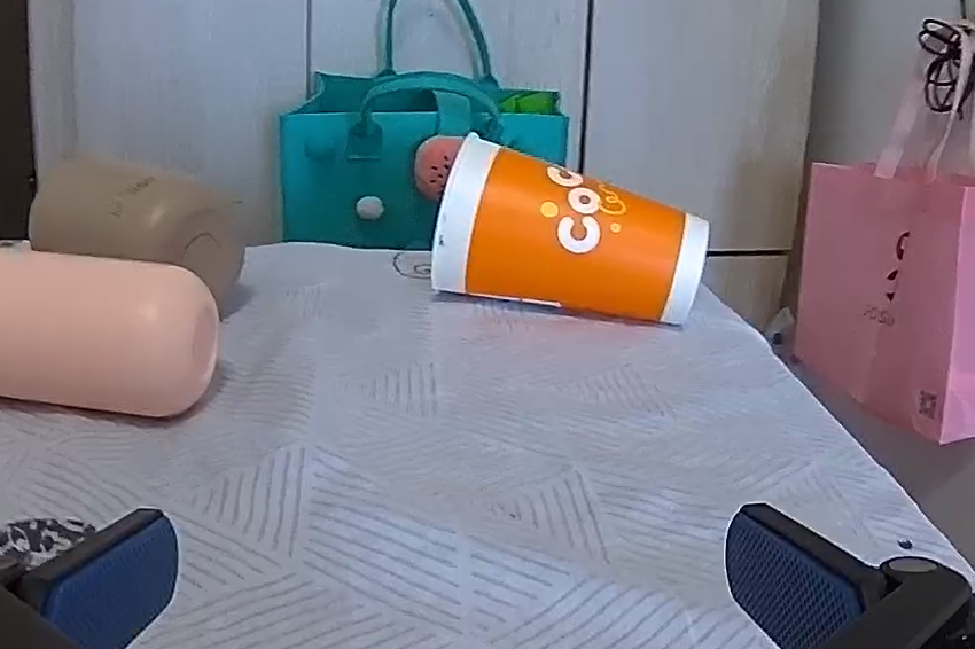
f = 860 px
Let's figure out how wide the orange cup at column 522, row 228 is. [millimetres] 67
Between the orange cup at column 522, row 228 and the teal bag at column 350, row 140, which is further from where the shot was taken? teal bag
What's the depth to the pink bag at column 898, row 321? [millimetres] 812
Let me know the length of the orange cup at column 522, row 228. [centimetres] 13.7
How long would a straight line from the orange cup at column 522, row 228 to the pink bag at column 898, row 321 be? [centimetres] 58.7
